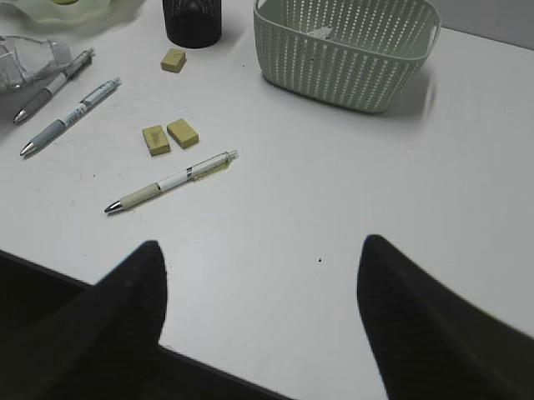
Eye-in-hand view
### Is the pen at (x=218, y=162) less than 700mm from the gripper's fingertips? Write 1 for yes and 0 for no.
1

### how much to move the arm left or right and up or down so it lines up with the basket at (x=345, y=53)
(in millimeters)
Aligning the claw with the basket in the end effector's frame takes 93mm right and 19mm up.

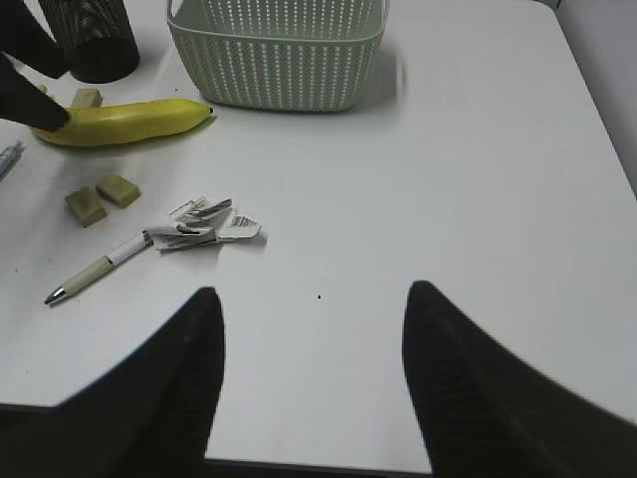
### Is the basket at (x=289, y=55) less than 500mm from the gripper's fingertips? Write 1 for yes and 0 for no.
1

